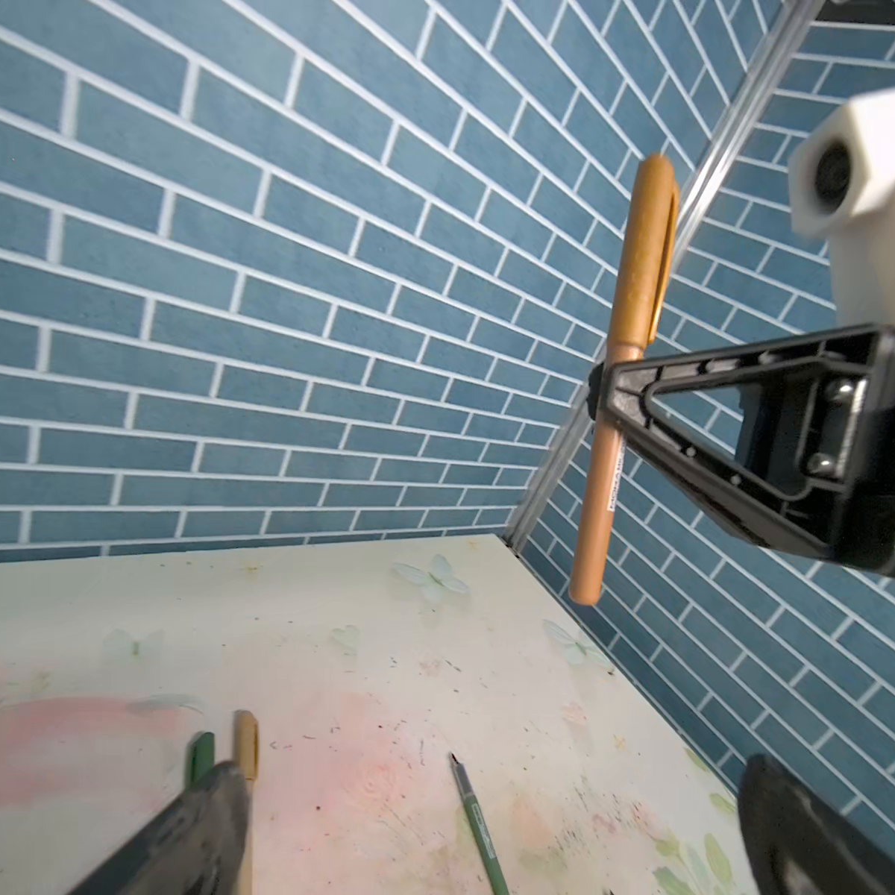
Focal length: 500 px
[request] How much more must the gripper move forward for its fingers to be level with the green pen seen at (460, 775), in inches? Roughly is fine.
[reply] ~10 in
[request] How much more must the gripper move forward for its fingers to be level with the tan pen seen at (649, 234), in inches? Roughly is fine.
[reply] ~4 in
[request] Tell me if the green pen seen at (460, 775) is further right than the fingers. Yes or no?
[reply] No
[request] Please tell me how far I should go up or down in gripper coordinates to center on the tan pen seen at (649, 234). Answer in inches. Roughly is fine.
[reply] Up 3 in
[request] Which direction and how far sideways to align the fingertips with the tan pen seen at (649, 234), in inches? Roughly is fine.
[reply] Right 2 in
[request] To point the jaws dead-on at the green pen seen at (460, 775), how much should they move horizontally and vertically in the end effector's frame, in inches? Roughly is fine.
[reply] Left 1 in, down 14 in
